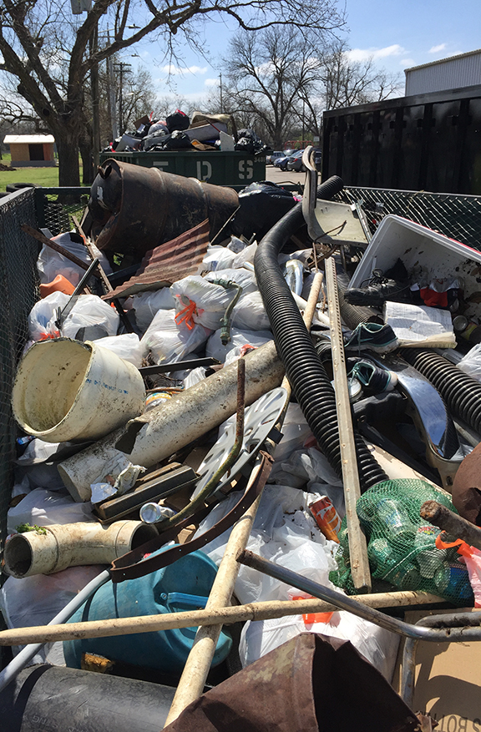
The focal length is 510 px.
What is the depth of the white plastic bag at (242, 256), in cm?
465.6
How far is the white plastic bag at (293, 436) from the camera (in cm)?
287.5
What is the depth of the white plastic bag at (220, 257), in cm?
464.8
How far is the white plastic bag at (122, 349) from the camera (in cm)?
358.0
